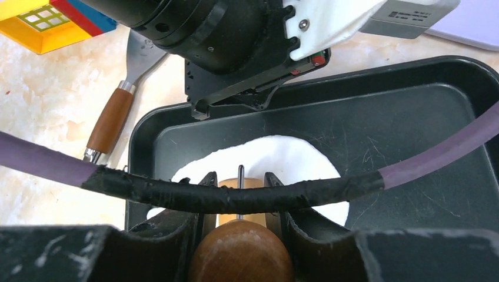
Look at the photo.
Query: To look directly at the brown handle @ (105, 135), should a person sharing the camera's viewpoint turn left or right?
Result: Left.
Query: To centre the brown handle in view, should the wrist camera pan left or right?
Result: Left.
